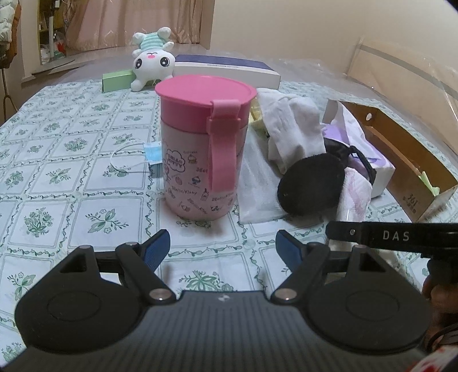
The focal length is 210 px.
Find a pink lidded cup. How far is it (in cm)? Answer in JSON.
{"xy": [200, 154], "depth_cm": 17.6}
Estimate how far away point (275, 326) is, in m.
0.045
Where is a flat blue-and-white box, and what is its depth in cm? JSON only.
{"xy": [229, 69], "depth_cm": 56.9}
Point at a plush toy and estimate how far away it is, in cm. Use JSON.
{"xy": [153, 60], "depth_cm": 48.1}
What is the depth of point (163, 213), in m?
0.231
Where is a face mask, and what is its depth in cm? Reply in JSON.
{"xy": [152, 153], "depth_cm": 30.4}
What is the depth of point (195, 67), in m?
0.559
